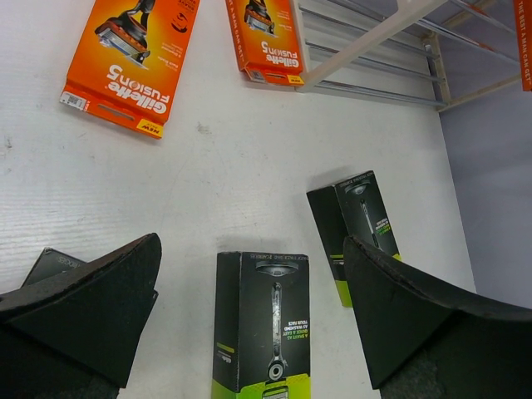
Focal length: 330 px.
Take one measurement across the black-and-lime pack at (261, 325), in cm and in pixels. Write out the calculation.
Real size ≈ 10.7 cm
Edges: (214, 325), (308, 325)
Size in pixels = 308 - 214 = 94 px
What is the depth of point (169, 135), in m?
0.374
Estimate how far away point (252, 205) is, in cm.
42.4
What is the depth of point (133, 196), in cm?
34.1
